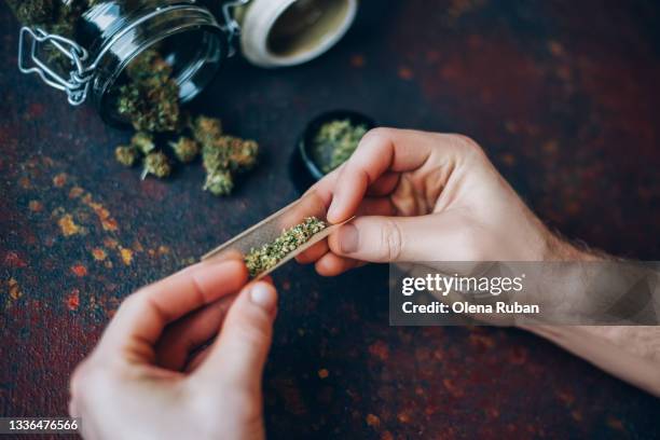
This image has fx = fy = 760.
* **point-to-point distance point (275, 45)–the jar metal clasp at (50, 74):** 5 inches.
* **the jar metal clasp at (50, 74) camera range:** 16 inches.
* **farther one between point (585, 125) and point (360, 356):** Point (585, 125).
* **Euclidean the green cannabis bud at (150, 95)–point (360, 356):** 7 inches.
